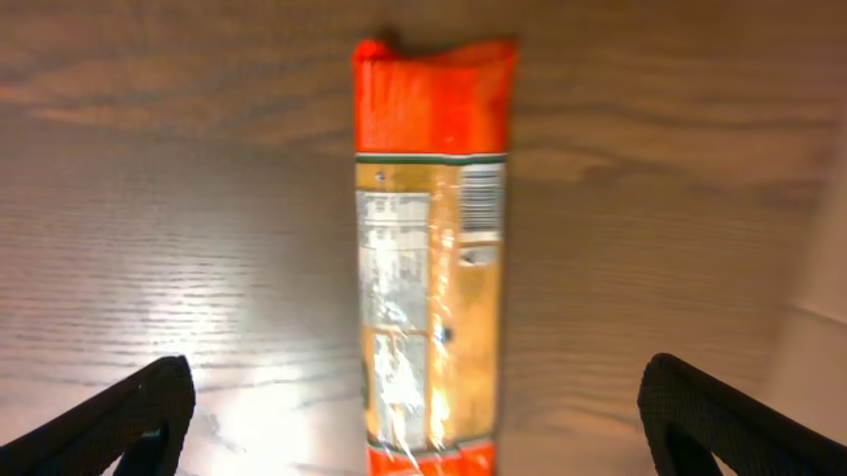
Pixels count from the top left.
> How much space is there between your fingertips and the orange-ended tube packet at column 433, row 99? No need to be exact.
~7 inches.
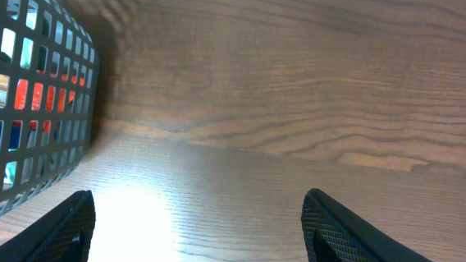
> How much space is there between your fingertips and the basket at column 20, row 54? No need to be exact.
~8 inches.
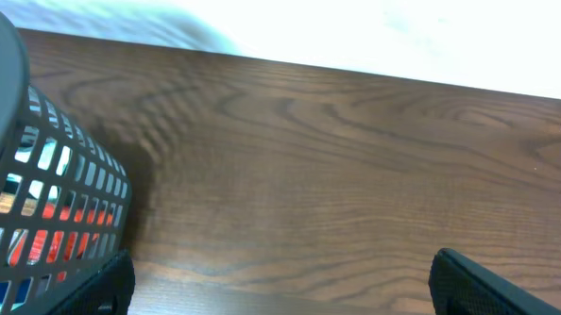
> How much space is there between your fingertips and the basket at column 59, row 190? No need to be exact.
~10 inches.
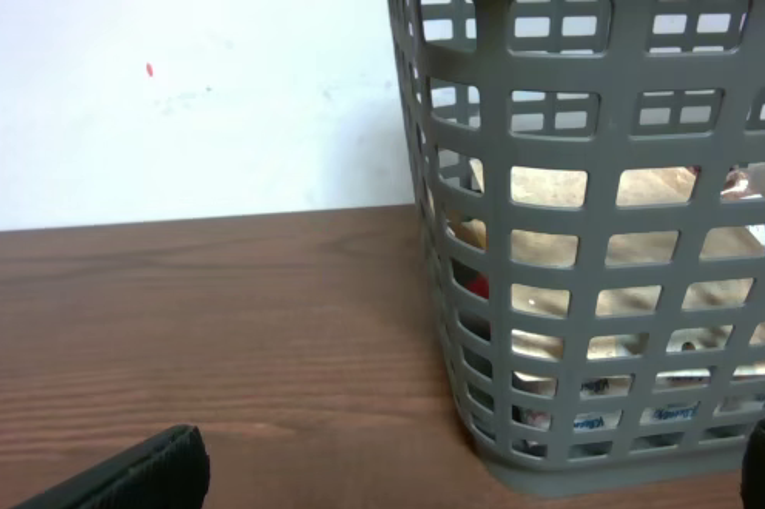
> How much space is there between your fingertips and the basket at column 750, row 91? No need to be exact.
~5 inches.
